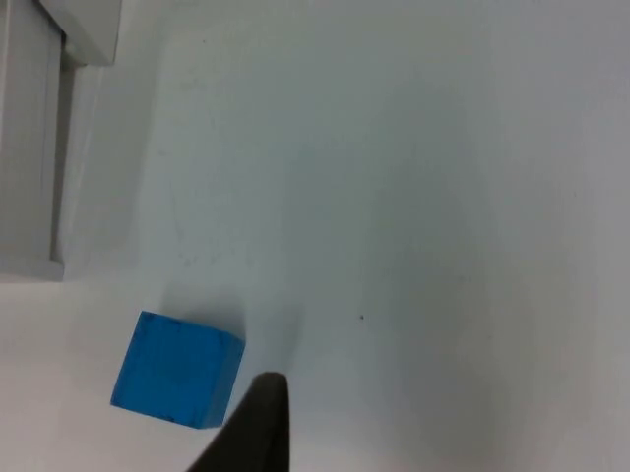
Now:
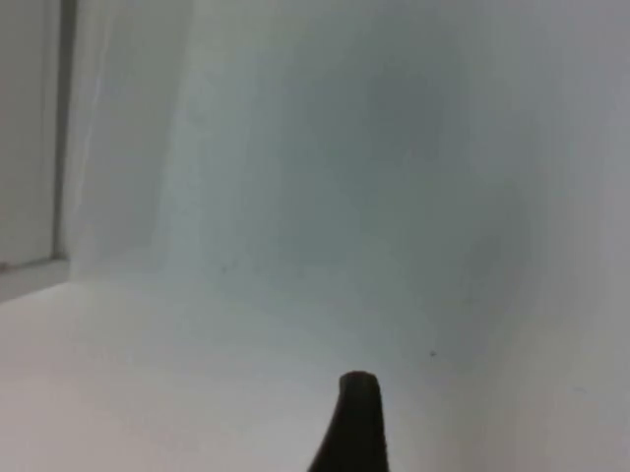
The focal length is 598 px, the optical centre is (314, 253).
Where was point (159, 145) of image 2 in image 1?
[142, 167]
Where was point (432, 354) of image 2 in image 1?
[365, 316]
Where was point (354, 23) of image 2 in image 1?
[292, 70]
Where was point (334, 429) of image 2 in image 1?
on the gripper
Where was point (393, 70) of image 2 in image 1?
[322, 101]
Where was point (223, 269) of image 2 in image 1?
[192, 259]
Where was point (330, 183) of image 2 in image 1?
[276, 187]
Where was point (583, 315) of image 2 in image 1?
[487, 275]
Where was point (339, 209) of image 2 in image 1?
[284, 206]
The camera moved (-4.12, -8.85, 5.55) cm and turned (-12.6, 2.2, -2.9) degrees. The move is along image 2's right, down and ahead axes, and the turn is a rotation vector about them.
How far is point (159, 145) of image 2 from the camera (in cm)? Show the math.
In image 1: (142, 167)
Lens distortion: small
Without the rotation = (142, 167) rotated by (12.6, -2.2, 2.9) degrees = (114, 14)
Parallax in y = 14 - 145 = -131 px
Pixels from centre = 14 - 253 = -239 px
Depth = (focal length * move down - pixels from centre * move ahead) / parallax = (598 * (-8.85) - (-239) * 5.55) / (-131) = (-5292.3 - (-1326.45)) / (-131) = -3965.85 / (-131) = 30.3 cm
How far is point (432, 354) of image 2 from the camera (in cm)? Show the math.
In image 1: (365, 316)
Lens distortion: small
Without the rotation = (365, 316) rotated by (12.6, -2.2, 2.9) degrees = (342, 186)
Parallax in y = 186 - 354 = -168 px
Pixels from centre = 186 - 253 = -67 px
Depth = (focal length * move down - pixels from centre * move ahead) / parallax = (598 * (-8.85) - (-67) * 5.55) / (-168) = (-5292.3 - (-371.85)) / (-168) = -4920.45 / (-168) = 29.3 cm
